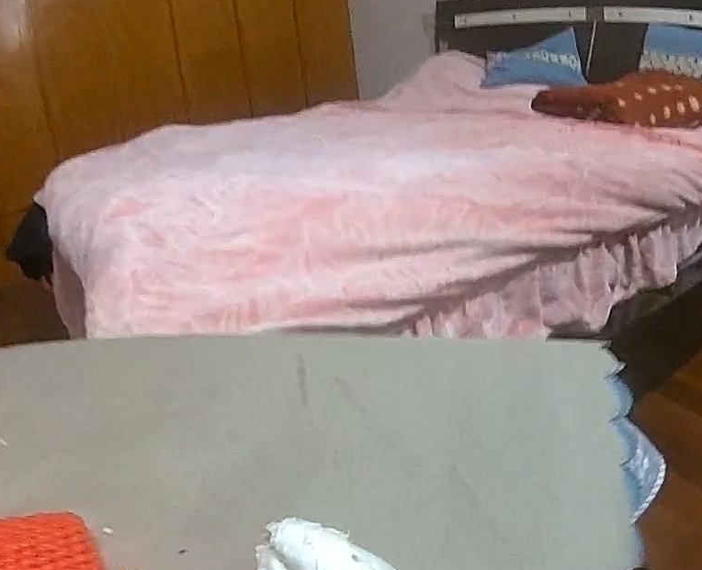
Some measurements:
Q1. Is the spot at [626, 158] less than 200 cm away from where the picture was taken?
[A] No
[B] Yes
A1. [B]

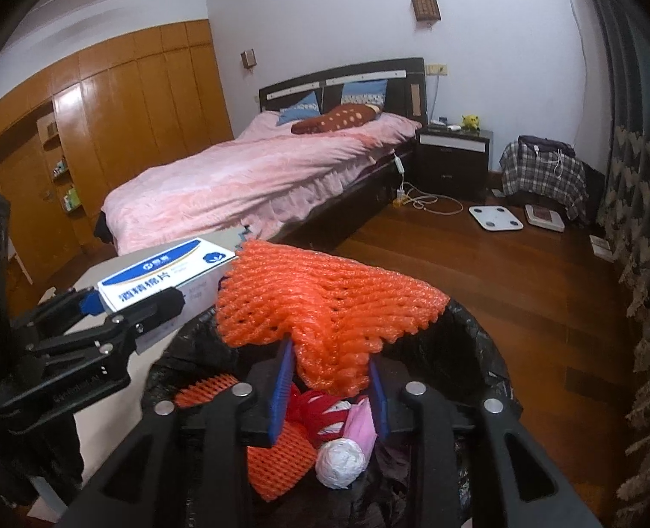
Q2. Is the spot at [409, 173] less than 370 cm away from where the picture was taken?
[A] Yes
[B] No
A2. [A]

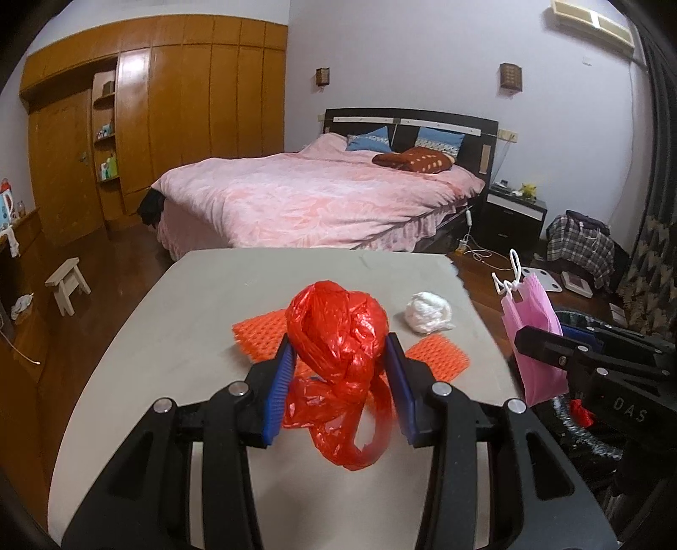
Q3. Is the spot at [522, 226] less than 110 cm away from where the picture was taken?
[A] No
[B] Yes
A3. [A]

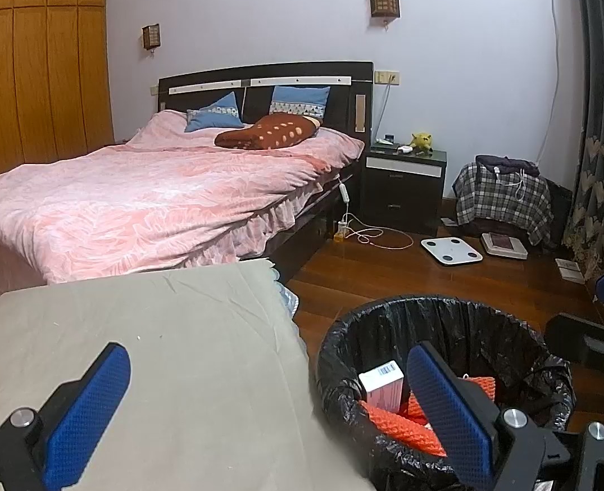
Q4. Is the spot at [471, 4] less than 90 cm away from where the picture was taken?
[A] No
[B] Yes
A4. [A]

